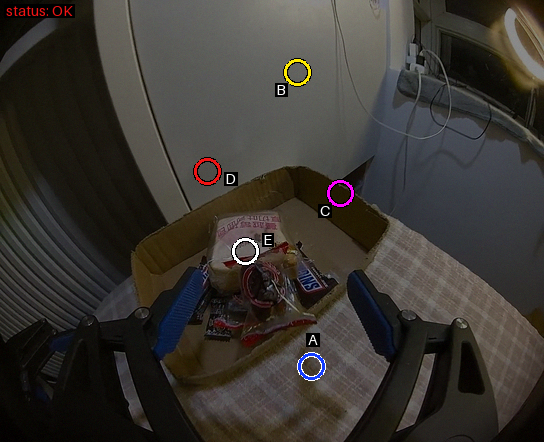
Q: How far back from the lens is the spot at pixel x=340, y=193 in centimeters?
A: 25.5
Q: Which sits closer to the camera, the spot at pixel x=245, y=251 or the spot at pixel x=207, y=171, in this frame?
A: spot at pixel x=245, y=251
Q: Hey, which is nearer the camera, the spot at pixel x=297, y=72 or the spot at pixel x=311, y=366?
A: spot at pixel x=311, y=366
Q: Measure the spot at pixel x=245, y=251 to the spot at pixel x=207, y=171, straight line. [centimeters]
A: 14.9
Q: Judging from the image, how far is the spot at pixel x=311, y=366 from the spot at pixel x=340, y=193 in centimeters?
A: 20.2
